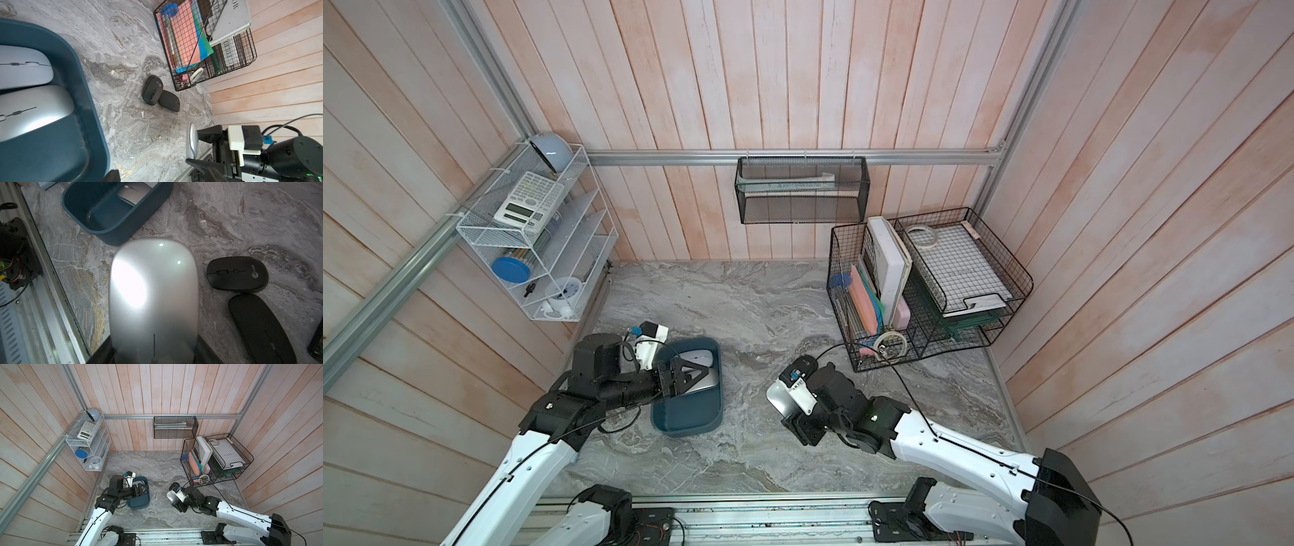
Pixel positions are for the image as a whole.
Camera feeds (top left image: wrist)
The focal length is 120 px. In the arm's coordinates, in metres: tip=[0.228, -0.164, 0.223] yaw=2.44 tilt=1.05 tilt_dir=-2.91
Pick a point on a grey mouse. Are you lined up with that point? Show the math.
Grey mouse: at (27, 111)
Where the gripper would land if lowered vertically: (82, 156)
Gap right in the picture: about -0.088 m
Gap up in the picture: about 0.062 m
Picture right, in the arm's axes = (cos(yaw), sin(yaw)) = (cos(2.44), sin(2.44)) = (-0.764, 0.645)
Picture up, in the arm's axes = (-sin(yaw), cos(yaw)) = (-0.645, -0.764)
Move = gap right * picture right + gap up * picture up = -0.088 * (-0.764, 0.645) + 0.062 * (-0.645, -0.764) = (0.027, -0.104) m
Target = tip + move = (0.228, -0.164) + (0.027, -0.104) = (0.255, -0.268) m
Length of the move = sqrt(0.027^2 + (-0.104)^2) = 0.107 m
Lined up (within 0.02 m)? 0.107 >= 0.02, so no
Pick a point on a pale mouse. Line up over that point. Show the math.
Pale mouse: at (17, 66)
Where the gripper would land if lowered vertically: (82, 156)
Gap right in the picture: about -0.110 m
Gap up in the picture: about 0.121 m
Picture right, in the arm's axes = (cos(yaw), sin(yaw)) = (cos(2.44), sin(2.44)) = (-0.764, 0.645)
Picture up, in the arm's axes = (-sin(yaw), cos(yaw)) = (-0.645, -0.764)
Move = gap right * picture right + gap up * picture up = -0.110 * (-0.764, 0.645) + 0.121 * (-0.645, -0.764) = (0.006, -0.163) m
Target = tip + move = (0.228, -0.164) + (0.006, -0.163) = (0.234, -0.327) m
Length of the move = sqrt(0.006^2 + (-0.163)^2) = 0.163 m
Already lined up (within 0.02 m)? 0.163 >= 0.02, so no
